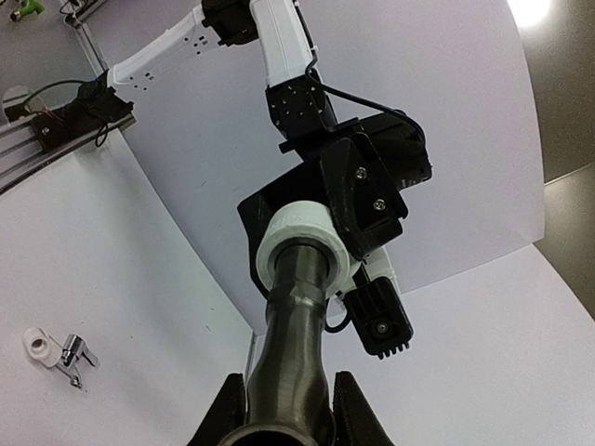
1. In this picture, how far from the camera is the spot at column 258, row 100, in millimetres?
652 mm
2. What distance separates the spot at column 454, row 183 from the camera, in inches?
28.2 in
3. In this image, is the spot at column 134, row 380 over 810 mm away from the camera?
no
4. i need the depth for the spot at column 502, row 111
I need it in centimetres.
61.5 cm
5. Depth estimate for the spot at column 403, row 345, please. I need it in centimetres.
19.9 cm
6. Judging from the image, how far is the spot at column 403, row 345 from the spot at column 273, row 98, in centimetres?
24.5 cm
